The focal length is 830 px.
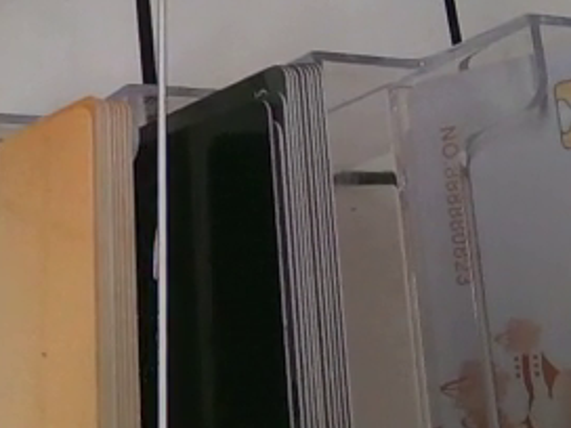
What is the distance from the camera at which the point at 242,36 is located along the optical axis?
22.2 centimetres

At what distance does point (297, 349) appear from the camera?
0.392 feet

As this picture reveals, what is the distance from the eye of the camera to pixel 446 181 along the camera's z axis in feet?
0.451

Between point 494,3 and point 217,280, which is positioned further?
point 494,3

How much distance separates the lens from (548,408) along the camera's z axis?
0.126 metres

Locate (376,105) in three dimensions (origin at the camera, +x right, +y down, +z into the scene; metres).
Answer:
(0.015, -0.018, 0.143)

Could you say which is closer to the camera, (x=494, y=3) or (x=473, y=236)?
(x=473, y=236)

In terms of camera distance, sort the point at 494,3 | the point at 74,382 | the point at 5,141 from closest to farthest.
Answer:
1. the point at 74,382
2. the point at 5,141
3. the point at 494,3

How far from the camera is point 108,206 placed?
12.7cm

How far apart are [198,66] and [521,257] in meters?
0.110

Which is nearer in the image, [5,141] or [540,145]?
[540,145]

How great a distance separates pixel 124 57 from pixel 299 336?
0.109 m

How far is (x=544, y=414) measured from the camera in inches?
4.95

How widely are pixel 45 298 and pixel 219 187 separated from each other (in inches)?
1.32

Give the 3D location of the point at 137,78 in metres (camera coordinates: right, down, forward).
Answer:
(-0.037, -0.034, 0.204)

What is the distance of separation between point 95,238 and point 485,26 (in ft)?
0.579

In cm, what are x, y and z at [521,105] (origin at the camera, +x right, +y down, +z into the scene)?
(3.5, -1.7, 13.3)

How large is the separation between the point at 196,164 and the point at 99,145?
16 millimetres

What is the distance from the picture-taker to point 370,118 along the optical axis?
0.147m

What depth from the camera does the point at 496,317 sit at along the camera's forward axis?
0.130 metres

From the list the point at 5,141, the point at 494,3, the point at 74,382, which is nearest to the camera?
the point at 74,382

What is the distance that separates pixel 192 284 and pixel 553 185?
5.6cm

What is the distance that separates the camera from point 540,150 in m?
0.131
